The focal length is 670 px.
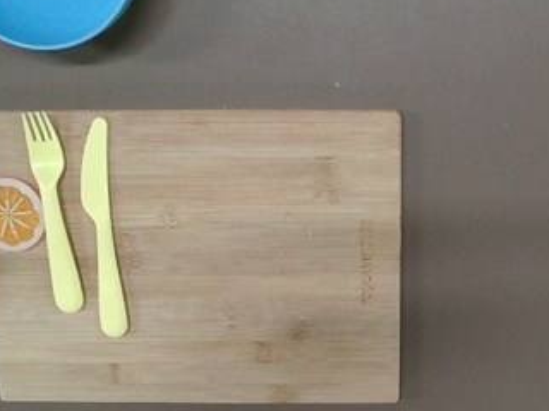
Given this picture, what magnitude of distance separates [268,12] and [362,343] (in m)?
0.27

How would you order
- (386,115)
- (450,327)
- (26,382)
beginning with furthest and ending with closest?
1. (26,382)
2. (450,327)
3. (386,115)

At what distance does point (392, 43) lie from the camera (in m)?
0.50

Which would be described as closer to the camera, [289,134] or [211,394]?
[289,134]

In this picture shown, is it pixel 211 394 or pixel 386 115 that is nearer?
pixel 386 115

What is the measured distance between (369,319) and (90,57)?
0.982 feet

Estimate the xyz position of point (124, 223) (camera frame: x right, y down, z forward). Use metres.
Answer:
(-0.115, 0.014, 0.543)

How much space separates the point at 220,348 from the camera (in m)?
0.55

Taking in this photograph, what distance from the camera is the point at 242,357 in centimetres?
55.2

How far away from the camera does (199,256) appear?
54.0 cm

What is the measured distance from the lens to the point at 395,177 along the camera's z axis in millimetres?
506

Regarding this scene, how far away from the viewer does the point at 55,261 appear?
0.55m

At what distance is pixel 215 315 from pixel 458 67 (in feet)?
0.90

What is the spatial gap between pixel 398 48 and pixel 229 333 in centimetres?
26.3

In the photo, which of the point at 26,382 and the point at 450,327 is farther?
the point at 26,382

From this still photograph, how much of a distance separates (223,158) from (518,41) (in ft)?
0.80

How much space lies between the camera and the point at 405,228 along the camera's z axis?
52.4 centimetres

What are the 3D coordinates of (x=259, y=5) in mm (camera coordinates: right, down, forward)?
(-10, -152, 510)

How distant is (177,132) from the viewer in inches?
20.64

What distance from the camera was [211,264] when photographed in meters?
0.54

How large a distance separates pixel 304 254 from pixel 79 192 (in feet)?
0.59

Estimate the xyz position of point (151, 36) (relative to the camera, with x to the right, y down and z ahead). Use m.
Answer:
(-0.092, -0.130, 0.527)

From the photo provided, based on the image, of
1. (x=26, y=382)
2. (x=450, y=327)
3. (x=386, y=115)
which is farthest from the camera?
(x=26, y=382)
